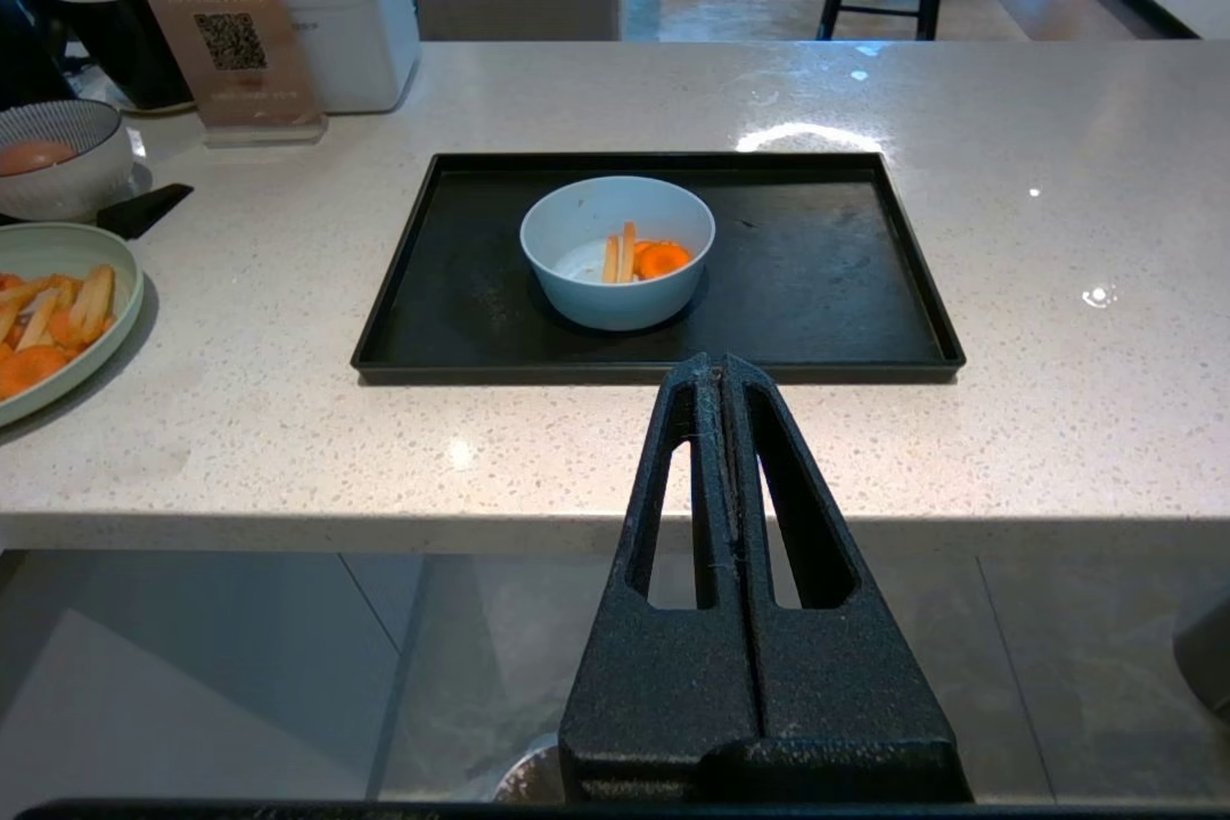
Looking at this image, is the bowl at (583, 212) placed to the right or the left of the tray at (816, 303)?
(A) right
(B) left
B
The dish at (31, 252) stays where it is. Does the tray at (816, 303) need to be moved left or right to reach it?
(A) right
(B) left
B
Is the width of the bowl at (583, 212) greater than 180 millimetres?
(A) Yes
(B) No
B
